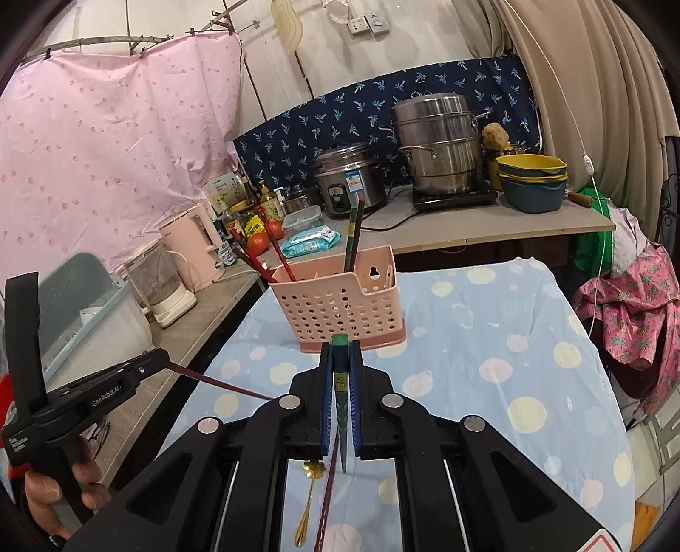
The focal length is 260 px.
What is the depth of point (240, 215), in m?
1.070
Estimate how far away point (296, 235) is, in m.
0.850
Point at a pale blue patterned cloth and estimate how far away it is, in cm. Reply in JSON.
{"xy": [497, 345], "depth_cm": 33.6}
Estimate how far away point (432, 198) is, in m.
0.765
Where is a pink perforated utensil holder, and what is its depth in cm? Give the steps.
Location: (329, 301)
Edges: (285, 314), (398, 293)
Size in the image = √((398 - 285)² + (314 - 293)²) = 115 px
Actual size ≈ 17.9 cm
Depth = focal length × actual size / size in the image = 260 × 17.9 / 115 = 40.5 cm
